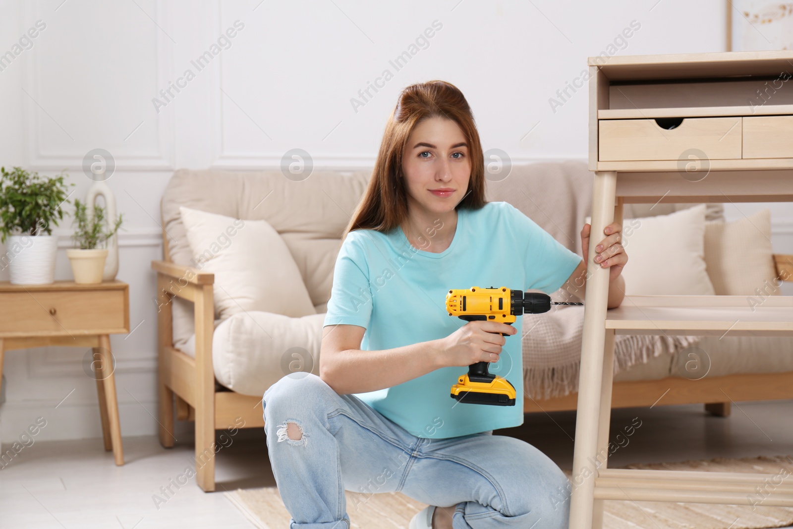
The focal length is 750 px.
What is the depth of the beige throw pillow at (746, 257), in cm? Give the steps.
Edges: (762, 210), (762, 295)
Actual size ~ 29.2 cm
Size in pixels = 295 - 210 = 85 px
Distance = focal length * actual size / size in pixels = 750 * 29.2 / 85 = 257.6 cm
